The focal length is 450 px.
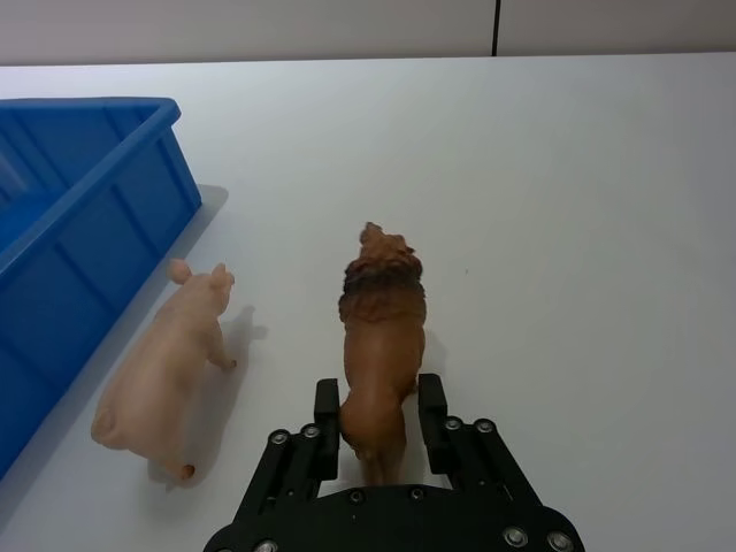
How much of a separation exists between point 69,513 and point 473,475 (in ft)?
0.55

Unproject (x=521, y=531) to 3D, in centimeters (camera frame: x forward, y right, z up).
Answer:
(9.7, 3.4, -5.5)

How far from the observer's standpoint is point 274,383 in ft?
0.71

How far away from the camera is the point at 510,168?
31.3cm

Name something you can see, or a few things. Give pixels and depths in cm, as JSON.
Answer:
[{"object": "box", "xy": [105, 220], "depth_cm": 23.6}, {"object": "pig", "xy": [162, 373], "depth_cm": 17.0}, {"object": "lion", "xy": [382, 304], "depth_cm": 16.9}]

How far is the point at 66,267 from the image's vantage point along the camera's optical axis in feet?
0.71

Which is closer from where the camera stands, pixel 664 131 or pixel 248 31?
pixel 664 131

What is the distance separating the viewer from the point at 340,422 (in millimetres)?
154

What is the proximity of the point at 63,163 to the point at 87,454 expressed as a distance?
228 millimetres

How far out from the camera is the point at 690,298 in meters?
0.23

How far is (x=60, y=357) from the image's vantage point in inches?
8.59

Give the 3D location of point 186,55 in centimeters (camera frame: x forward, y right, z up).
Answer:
(51.7, -20.6, 25.4)

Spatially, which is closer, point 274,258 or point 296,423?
point 296,423

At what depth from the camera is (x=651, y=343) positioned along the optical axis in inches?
8.29

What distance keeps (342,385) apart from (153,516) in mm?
93

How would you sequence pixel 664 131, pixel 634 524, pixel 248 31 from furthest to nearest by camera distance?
pixel 248 31
pixel 664 131
pixel 634 524

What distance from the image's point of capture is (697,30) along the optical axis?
1.268 feet

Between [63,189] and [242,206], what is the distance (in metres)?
0.15
